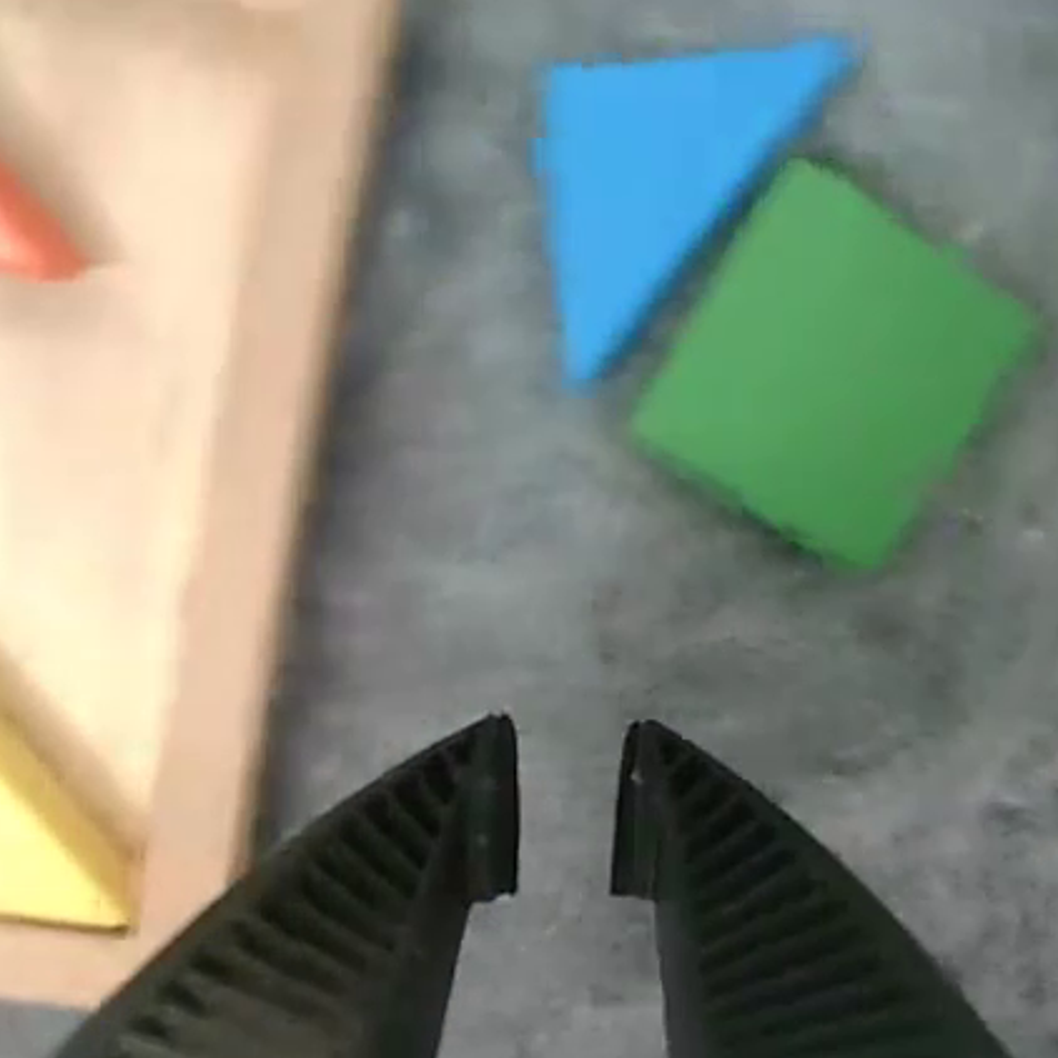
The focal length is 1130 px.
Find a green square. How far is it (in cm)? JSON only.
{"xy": [828, 377], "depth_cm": 13.0}
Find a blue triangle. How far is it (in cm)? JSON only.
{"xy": [658, 146], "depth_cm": 12.3}
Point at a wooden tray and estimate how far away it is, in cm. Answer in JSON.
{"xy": [76, 455], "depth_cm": 12.9}
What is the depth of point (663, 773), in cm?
11.7
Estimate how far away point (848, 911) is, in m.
0.097
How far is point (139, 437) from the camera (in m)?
0.129
